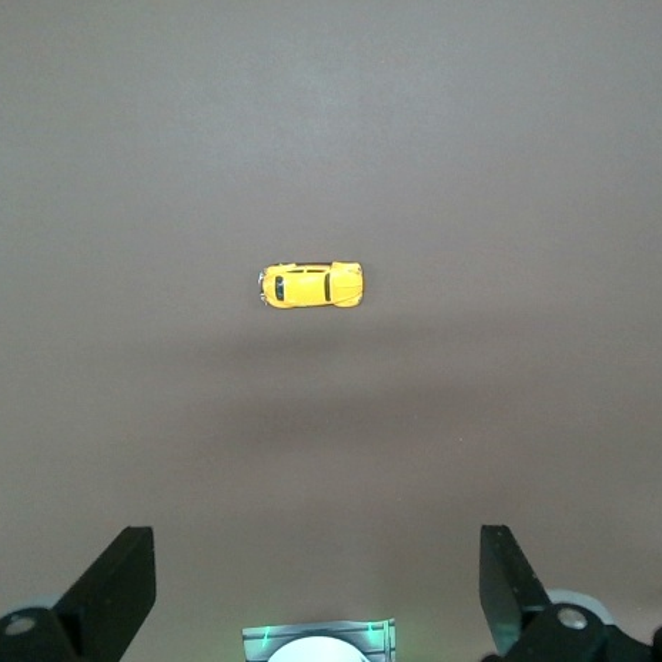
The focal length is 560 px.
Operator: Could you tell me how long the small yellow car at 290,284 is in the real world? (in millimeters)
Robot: ~109 mm
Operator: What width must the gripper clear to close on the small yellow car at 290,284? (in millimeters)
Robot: ~45 mm
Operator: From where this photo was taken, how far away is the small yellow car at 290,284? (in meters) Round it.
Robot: ~0.57 m
